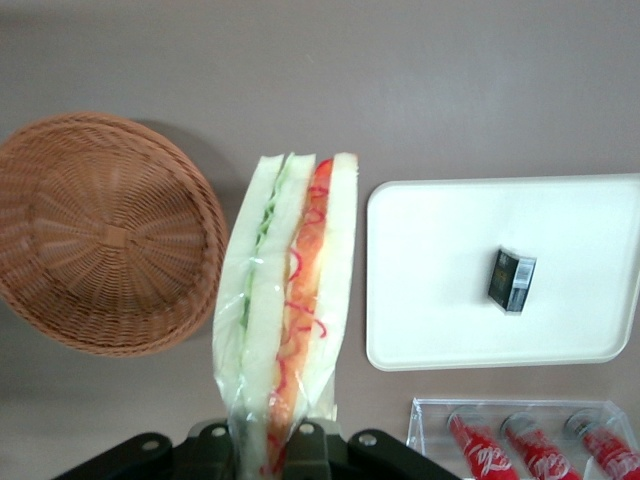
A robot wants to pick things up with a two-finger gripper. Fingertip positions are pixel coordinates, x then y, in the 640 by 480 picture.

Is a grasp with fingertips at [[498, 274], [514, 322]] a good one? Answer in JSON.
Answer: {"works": false, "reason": "finger_hits_object"}

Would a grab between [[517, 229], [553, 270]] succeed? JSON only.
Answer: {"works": false, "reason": "slips"}

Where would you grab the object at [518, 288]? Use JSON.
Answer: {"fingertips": [[489, 258], [529, 294]]}

